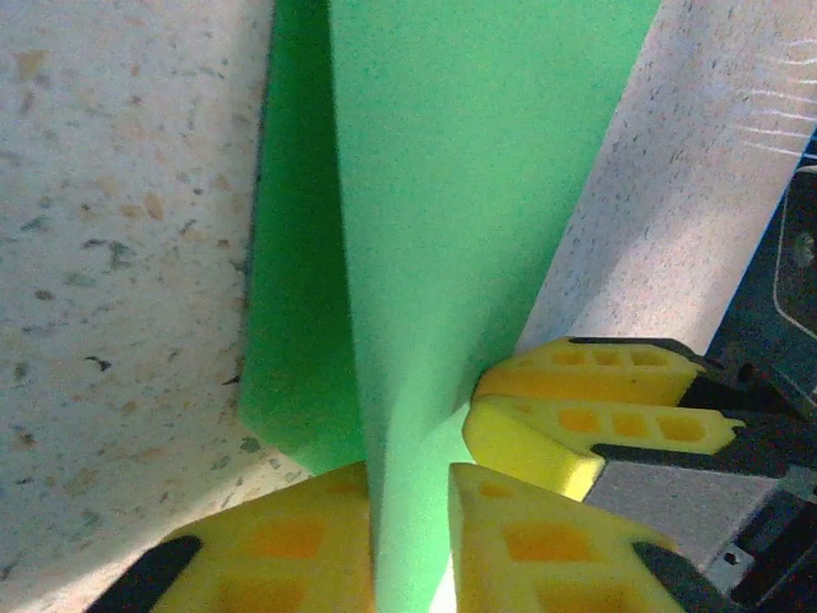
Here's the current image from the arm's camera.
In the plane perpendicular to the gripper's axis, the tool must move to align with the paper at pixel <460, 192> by 0.8 centimeters to the right and 4.8 centimeters up.
